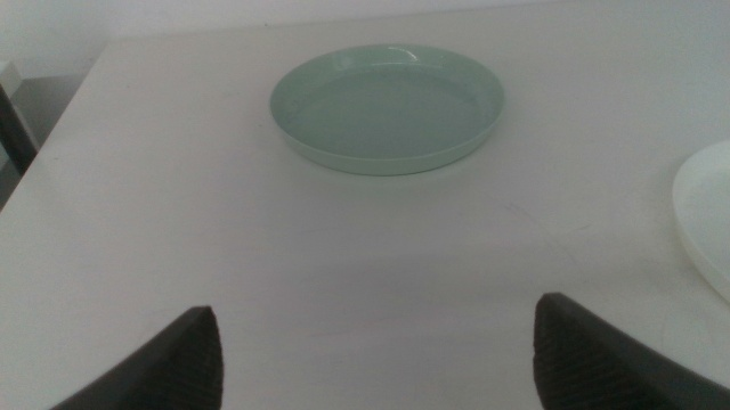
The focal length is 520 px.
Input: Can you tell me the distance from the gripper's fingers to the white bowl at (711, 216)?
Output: 0.274 metres
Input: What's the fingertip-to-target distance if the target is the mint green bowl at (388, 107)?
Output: 0.333 metres
